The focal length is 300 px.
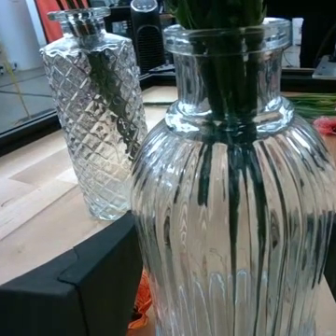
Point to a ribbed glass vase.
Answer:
[234,205]

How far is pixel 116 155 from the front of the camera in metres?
0.201

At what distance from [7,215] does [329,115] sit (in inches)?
12.97

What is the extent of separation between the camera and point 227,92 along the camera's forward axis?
0.230 ft

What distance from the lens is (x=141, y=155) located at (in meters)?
0.088

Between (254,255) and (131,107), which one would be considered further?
(131,107)

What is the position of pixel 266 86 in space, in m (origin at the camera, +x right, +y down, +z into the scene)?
(0.024, -0.020, 0.071)

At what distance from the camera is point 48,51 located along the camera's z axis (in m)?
0.179

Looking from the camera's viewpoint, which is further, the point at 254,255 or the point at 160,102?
the point at 160,102

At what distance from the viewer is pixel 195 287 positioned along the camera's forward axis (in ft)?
0.272

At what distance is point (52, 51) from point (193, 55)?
136mm

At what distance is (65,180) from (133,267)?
0.202 meters

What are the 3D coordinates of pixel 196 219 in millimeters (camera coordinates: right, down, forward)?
(7, 13, 74)

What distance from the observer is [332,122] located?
0.301 metres

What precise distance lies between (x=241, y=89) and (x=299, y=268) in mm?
51

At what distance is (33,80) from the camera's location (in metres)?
4.633

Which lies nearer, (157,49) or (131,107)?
(131,107)

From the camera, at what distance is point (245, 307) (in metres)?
0.082
